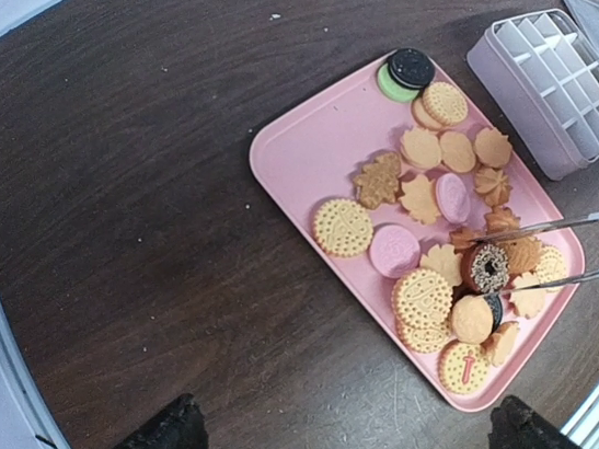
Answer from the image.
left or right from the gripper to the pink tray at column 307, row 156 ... Left
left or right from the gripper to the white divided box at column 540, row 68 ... Right
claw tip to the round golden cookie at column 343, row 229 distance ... 202 mm
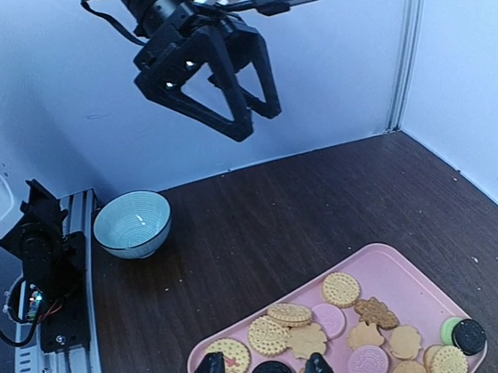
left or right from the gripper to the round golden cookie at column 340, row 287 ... Right
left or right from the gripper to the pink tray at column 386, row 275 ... Right
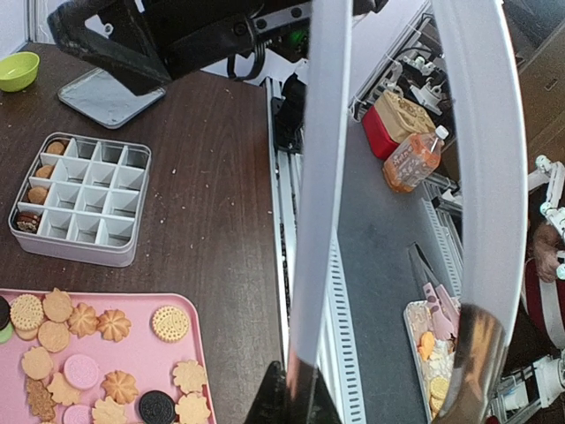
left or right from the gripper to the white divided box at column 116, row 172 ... Left
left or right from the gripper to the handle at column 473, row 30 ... Right
